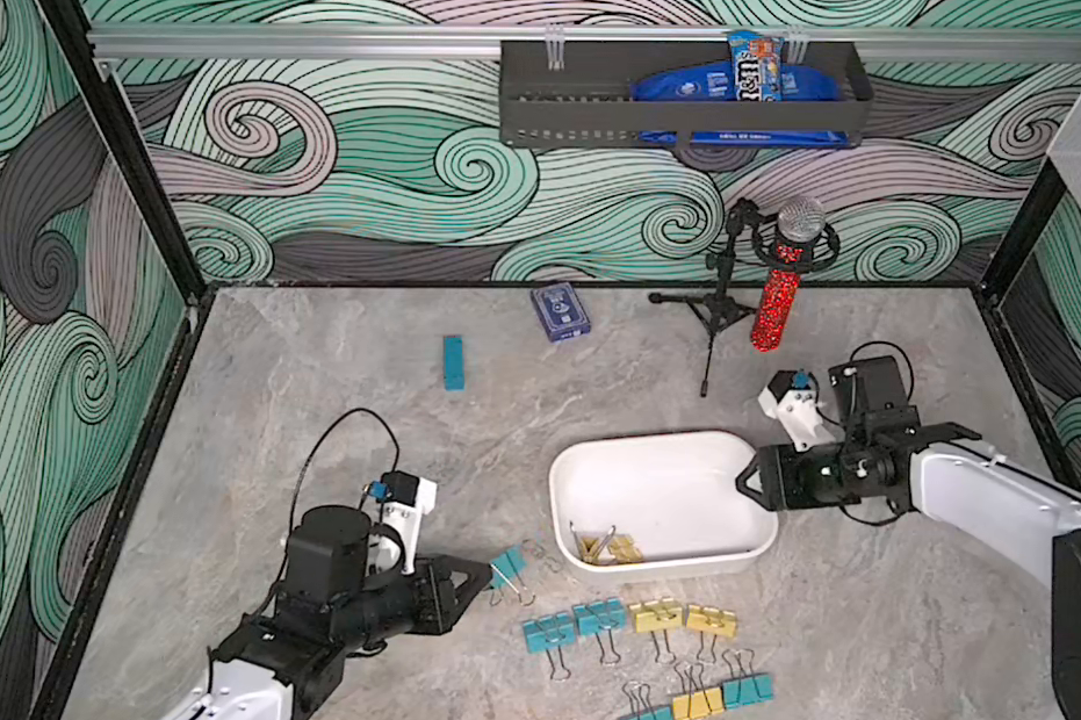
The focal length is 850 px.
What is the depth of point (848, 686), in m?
0.870
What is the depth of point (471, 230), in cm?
121.3
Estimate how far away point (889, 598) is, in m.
0.930
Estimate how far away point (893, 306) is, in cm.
121.8
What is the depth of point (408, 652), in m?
0.891
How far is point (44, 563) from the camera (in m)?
0.928
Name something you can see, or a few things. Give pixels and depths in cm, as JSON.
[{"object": "red glitter microphone", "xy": [804, 218], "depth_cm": 92.0}, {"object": "blue package in shelf", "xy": [714, 80], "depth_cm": 93.8}, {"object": "black microphone tripod stand", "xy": [735, 249], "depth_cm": 104.7}, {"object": "blue card box", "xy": [563, 315], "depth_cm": 118.0}]
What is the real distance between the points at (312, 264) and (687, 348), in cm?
56.6
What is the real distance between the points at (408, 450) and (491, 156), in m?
0.401
